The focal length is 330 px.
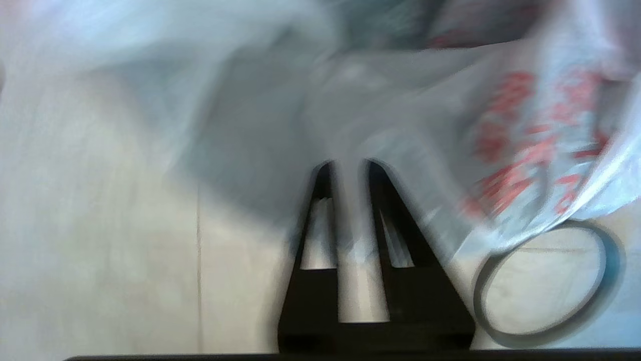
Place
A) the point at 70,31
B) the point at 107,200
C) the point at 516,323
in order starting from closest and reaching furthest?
the point at 70,31, the point at 107,200, the point at 516,323

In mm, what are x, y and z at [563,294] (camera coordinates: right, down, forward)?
(459, 206, 604)

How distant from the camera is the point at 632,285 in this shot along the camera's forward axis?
0.62m

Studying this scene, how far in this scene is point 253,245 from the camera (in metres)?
0.45

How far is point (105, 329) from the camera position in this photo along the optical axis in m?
0.46

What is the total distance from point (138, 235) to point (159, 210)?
0.152 feet

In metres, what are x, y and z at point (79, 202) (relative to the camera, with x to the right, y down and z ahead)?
(-0.293, 0.022, 0.394)

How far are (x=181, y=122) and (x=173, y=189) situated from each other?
8.7cm

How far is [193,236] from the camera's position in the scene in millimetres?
434

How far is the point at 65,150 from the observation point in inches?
14.60

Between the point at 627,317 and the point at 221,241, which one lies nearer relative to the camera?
the point at 221,241

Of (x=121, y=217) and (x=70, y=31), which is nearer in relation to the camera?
(x=70, y=31)

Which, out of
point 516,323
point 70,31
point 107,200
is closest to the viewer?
point 70,31

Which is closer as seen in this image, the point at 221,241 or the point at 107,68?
the point at 107,68

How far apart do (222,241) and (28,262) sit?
0.24 m

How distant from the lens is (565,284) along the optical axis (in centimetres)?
59.5

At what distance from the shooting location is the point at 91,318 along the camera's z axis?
17.86 inches

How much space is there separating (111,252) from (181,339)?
17.2cm

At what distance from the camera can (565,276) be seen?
23.13 inches

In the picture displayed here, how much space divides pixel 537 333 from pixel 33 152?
0.85 meters

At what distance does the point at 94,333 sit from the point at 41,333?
0.212 ft

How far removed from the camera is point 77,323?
45.3 cm

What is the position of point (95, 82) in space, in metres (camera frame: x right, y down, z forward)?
(-0.243, -0.111, 0.351)
